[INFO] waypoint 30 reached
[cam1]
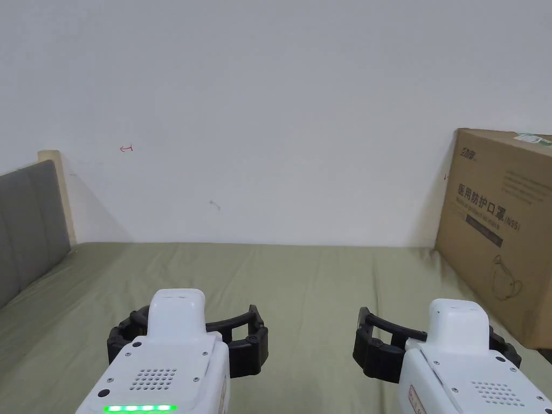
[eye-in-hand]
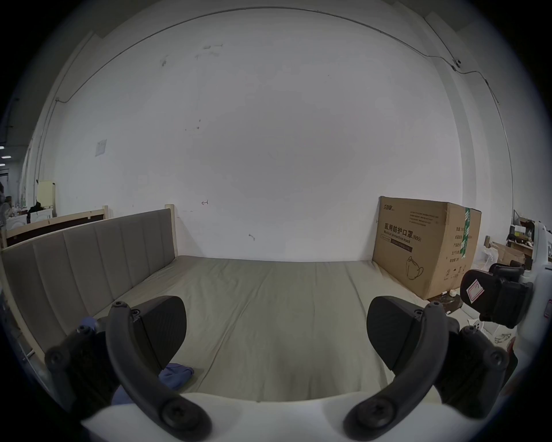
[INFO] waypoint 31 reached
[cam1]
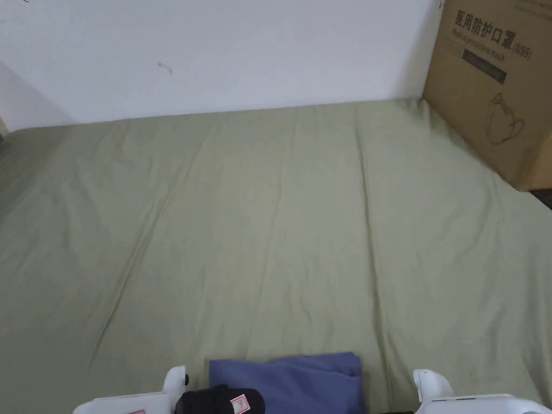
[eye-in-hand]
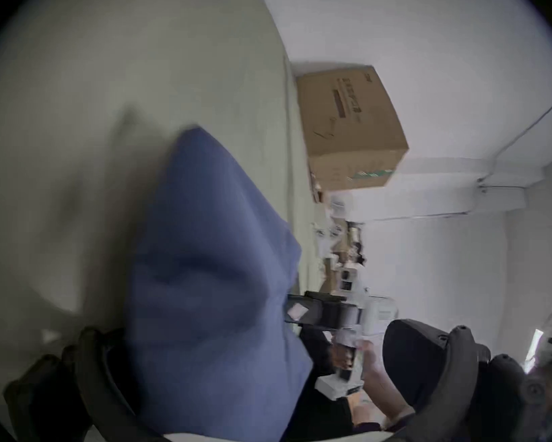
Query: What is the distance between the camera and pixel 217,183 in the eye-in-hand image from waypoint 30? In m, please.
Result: 1.043m
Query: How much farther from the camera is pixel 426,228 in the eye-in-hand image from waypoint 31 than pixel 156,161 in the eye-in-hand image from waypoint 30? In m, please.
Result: 1.313m
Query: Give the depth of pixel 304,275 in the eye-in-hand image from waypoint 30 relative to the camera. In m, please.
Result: 0.917m
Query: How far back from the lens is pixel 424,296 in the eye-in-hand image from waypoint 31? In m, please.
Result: 2.191m
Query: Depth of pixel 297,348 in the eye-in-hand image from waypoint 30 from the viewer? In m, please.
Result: 0.400m
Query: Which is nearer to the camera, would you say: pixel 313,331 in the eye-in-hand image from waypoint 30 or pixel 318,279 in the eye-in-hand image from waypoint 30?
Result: Pixel 313,331 in the eye-in-hand image from waypoint 30
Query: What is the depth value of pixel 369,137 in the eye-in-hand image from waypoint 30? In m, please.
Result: 0.979m
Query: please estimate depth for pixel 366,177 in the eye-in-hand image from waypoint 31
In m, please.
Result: 1.046m
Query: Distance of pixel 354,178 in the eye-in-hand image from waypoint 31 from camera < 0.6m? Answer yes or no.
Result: No
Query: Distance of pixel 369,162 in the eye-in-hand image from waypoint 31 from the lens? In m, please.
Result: 0.875m
